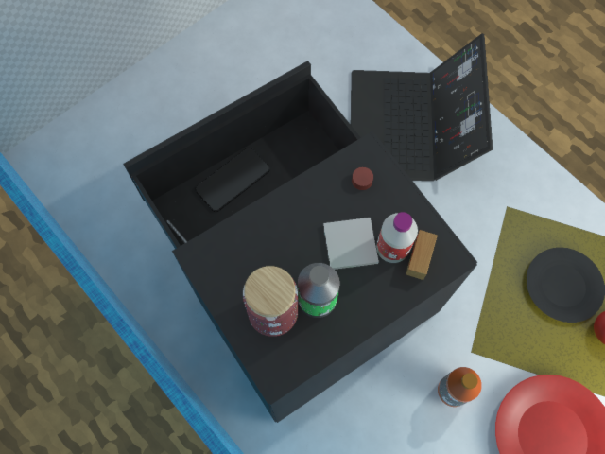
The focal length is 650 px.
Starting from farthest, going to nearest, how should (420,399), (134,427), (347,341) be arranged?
1. (134,427)
2. (420,399)
3. (347,341)

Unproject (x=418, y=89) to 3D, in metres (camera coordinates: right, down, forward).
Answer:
(0.299, -0.355, 1.688)

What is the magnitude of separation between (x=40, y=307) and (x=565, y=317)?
5.922ft

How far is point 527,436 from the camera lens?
138.6cm

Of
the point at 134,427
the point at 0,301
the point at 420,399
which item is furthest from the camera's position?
the point at 0,301

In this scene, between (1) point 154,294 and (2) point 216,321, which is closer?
(2) point 216,321

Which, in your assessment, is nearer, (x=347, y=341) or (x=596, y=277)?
(x=347, y=341)

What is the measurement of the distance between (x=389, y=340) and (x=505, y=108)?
167.2 centimetres

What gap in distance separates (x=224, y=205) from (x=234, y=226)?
0.20m

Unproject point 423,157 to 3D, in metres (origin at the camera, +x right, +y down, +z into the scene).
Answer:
(0.298, -0.172, 1.617)

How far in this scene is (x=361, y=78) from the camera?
1.70 metres

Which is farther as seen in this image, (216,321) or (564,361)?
(564,361)

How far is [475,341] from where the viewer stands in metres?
1.46

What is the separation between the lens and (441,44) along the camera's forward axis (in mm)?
2822

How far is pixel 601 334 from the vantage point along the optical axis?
55.87 inches

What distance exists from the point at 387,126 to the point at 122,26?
2.276 feet

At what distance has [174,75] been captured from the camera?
1715 mm

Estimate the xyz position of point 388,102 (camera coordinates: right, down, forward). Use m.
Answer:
(0.219, -0.318, 1.674)

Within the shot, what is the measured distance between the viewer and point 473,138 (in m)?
1.50

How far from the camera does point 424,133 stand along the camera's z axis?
1.64 meters

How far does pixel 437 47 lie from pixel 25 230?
1842mm

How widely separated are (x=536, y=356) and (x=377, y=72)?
803mm

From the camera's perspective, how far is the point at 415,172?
1602 mm
